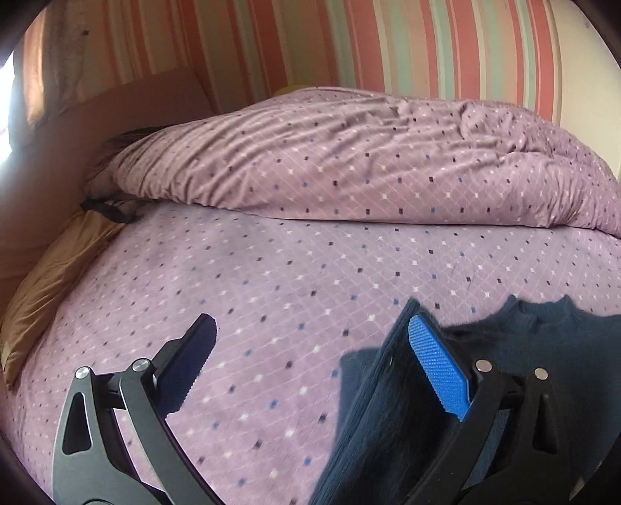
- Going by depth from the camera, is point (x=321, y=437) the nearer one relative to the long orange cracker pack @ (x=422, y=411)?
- not visible
